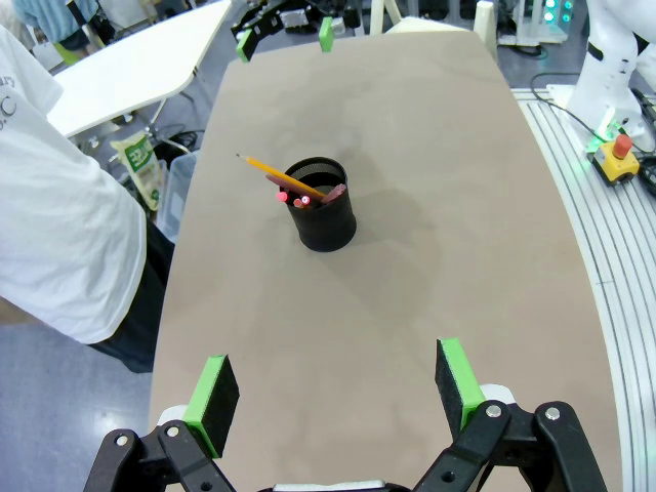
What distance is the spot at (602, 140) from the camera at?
Approximately 64.1 cm.
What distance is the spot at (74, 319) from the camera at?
Approximately 58.2 cm.
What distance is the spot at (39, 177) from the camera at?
Approximately 45.8 cm.
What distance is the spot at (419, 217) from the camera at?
Approximately 50.7 cm.
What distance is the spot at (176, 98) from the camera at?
Approximately 240.2 cm.
